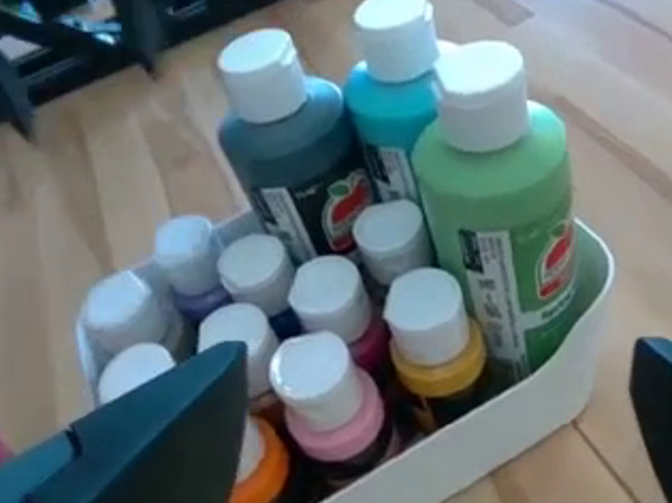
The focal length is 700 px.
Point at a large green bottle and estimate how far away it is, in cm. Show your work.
Location: (491, 154)
Edge pixels: (427, 219), (571, 202)
Size in the image = sqrt((571 - 427)^2 + (219 - 202)^2) = 145 px
Real size: about 4.6 cm
Distance from the camera = focal length * real size / size in the image = 700 * 4.6 / 145 = 22.2 cm
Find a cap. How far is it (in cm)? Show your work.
Location: (259, 60)
Edge pixels: (248, 35), (278, 118)
Size in the image = sqrt((278 - 248)^2 + (118 - 35)^2) = 88 px
Real size: about 3.1 cm
Distance from the camera = focal length * real size / size in the image = 700 * 3.1 / 88 = 24.7 cm
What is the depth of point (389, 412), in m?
0.25
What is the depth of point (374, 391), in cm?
24.0
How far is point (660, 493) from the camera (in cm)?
27.2
